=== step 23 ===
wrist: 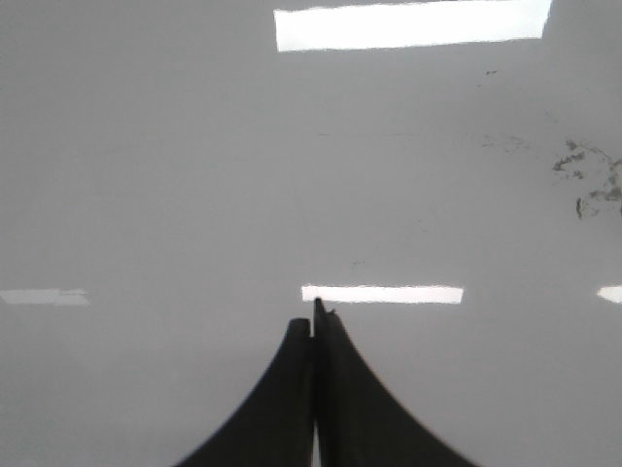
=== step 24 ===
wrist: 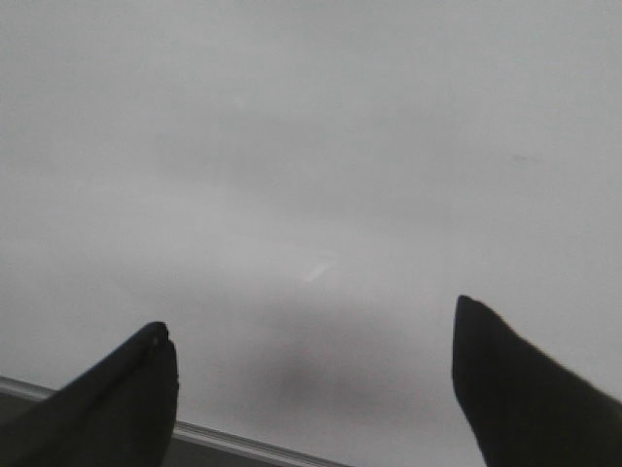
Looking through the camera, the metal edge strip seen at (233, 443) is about three hundred fifty-three millimetres away.
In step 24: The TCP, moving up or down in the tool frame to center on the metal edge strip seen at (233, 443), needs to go two hundred five millimetres down.
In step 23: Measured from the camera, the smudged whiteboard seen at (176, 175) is three hundred fifty-four millimetres away.
